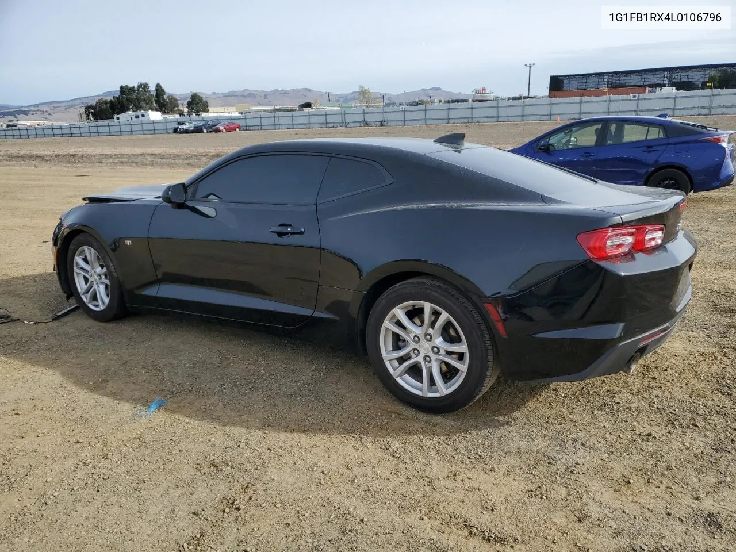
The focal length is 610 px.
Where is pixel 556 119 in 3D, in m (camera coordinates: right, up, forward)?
(13.75, 11.36, 44.34)

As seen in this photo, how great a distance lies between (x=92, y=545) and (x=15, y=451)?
107 centimetres

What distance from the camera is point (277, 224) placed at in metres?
4.08

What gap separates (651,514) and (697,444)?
74 cm

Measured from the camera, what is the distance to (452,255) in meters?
3.32

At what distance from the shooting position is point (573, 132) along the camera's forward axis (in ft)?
34.7

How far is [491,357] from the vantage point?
331 centimetres

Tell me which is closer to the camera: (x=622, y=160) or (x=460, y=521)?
(x=460, y=521)

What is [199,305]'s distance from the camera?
15.0ft

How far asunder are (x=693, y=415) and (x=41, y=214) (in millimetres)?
11236

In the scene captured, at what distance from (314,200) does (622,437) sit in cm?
232

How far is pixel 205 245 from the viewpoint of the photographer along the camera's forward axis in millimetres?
4461

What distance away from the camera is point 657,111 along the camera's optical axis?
41.8m

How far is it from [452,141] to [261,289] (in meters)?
1.74

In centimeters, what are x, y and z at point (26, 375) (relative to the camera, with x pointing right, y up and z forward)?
(-240, -70, 428)

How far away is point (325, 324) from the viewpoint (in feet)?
13.0

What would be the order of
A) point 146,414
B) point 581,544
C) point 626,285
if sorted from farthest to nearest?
1. point 146,414
2. point 626,285
3. point 581,544

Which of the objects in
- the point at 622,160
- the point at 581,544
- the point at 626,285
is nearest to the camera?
the point at 581,544

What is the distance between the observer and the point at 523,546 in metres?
2.50

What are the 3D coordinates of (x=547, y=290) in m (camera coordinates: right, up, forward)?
(0.91, -0.07, 3.11)

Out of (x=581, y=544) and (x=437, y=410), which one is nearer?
(x=581, y=544)

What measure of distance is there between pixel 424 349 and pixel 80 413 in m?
2.13

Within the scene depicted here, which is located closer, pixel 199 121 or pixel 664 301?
pixel 664 301
